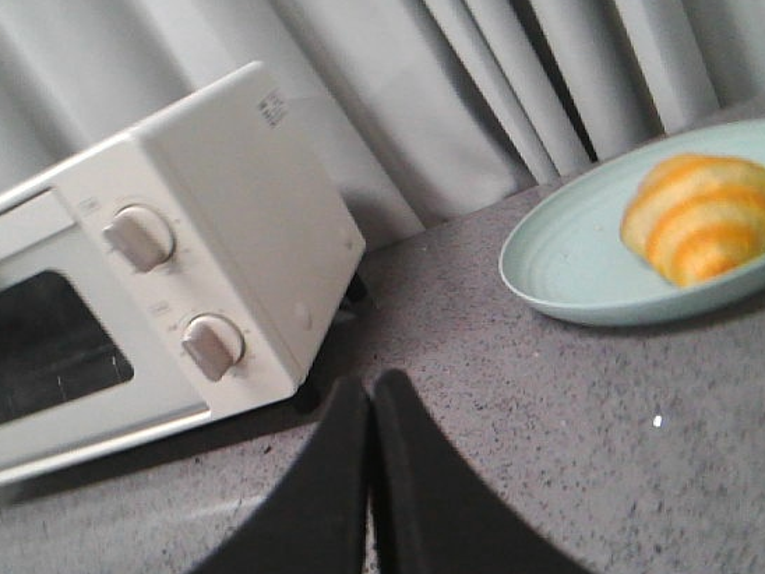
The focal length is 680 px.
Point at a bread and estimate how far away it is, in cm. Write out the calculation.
Pixel: (705, 219)
Edges: (657, 273), (751, 160)
Size in the image = √((751 - 657)² + (273 - 160)²) = 147 px
True size ≈ 7.3 cm
Distance = focal length · true size / size in the image = 680 · 7.3 / 147 = 33.8 cm
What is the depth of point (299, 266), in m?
0.451
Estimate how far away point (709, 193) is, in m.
0.345
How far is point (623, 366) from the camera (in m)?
0.332
